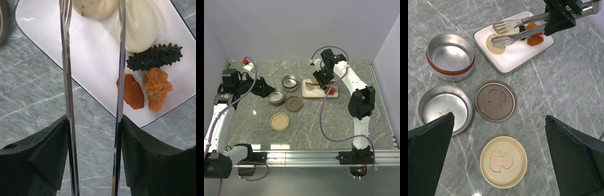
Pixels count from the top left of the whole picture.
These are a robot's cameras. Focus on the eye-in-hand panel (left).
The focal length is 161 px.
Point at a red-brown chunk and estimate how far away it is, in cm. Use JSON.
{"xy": [132, 92], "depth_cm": 24.4}
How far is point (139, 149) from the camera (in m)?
0.071
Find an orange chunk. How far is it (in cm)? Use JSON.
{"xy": [156, 88], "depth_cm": 21.5}
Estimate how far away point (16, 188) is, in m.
0.060
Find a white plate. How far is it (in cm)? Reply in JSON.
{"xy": [89, 61], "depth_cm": 23.7}
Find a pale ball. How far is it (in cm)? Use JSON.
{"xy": [140, 24], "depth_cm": 17.7}
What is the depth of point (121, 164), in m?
0.361
